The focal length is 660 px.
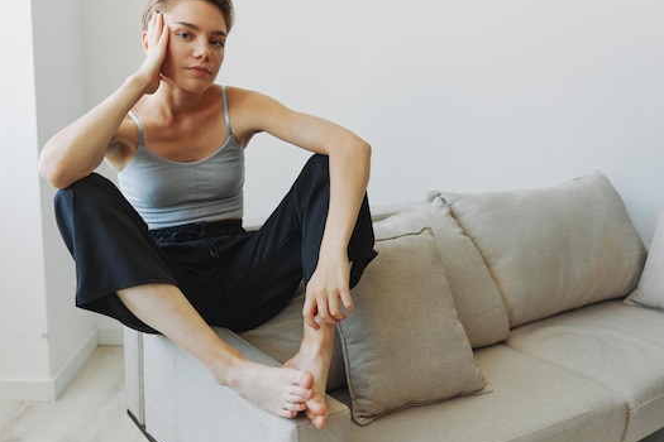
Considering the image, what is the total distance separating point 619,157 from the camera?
9.46ft

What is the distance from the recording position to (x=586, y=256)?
2.39 metres

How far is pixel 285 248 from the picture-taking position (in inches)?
61.9

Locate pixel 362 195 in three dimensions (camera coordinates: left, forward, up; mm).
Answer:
(-68, 1488, 59)

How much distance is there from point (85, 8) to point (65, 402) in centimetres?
151

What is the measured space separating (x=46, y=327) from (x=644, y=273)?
2.20 m

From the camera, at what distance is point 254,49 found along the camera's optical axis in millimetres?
2637

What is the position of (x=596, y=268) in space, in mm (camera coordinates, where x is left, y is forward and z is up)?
(-956, 2408, -172)

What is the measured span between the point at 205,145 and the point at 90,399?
4.06 ft

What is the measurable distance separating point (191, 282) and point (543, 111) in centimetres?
189

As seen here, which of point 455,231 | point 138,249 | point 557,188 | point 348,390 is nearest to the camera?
point 138,249

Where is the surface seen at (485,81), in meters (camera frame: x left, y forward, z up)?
(-0.65, 2.80, 0.59)

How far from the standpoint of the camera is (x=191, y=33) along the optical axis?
1528 mm

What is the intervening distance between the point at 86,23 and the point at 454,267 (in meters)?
1.72

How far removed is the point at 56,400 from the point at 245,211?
1.03m

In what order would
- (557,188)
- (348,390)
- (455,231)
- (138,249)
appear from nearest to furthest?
1. (138,249)
2. (348,390)
3. (455,231)
4. (557,188)

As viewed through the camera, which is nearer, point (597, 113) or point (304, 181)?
point (304, 181)

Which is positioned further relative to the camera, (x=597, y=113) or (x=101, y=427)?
(x=597, y=113)

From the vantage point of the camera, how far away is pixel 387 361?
1.57 meters

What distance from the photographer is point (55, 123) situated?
234 centimetres

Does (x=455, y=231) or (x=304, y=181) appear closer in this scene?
(x=304, y=181)

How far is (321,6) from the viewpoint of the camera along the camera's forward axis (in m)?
2.65

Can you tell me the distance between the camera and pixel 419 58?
275 cm
